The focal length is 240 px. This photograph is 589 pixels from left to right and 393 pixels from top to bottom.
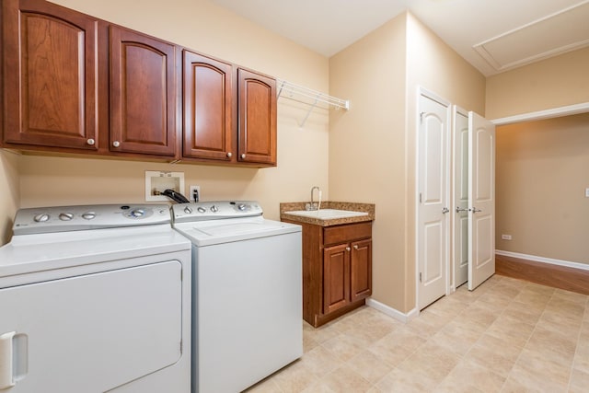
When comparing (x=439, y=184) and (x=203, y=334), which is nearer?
(x=203, y=334)

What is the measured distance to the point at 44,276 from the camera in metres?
0.91

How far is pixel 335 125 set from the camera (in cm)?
277

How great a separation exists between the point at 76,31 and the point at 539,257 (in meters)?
5.80

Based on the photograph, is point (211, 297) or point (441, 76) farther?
point (441, 76)

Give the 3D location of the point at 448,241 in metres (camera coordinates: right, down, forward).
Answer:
(1.66, 0.49, 2.63)

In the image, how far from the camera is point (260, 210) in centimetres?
212

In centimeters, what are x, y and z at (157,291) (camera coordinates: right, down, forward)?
(-63, 44, 113)

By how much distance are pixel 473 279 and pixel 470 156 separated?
1382 mm

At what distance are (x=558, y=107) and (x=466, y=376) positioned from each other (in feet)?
10.6

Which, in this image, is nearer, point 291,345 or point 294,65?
point 291,345

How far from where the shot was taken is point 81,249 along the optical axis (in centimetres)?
105

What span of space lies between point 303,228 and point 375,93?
147 centimetres

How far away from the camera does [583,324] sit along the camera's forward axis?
6.65 ft

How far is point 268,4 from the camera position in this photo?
6.68 feet

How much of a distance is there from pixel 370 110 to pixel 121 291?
237 cm

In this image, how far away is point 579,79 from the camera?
271 centimetres

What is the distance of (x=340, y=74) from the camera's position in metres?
2.71

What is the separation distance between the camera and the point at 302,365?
1.61 metres

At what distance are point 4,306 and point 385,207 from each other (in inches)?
92.8

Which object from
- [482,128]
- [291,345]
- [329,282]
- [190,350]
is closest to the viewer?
[190,350]

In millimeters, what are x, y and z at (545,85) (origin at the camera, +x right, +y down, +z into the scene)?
(3019, -1340, 2938)

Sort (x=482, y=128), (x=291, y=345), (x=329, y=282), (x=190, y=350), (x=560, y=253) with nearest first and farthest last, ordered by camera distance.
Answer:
(x=190, y=350)
(x=291, y=345)
(x=329, y=282)
(x=482, y=128)
(x=560, y=253)
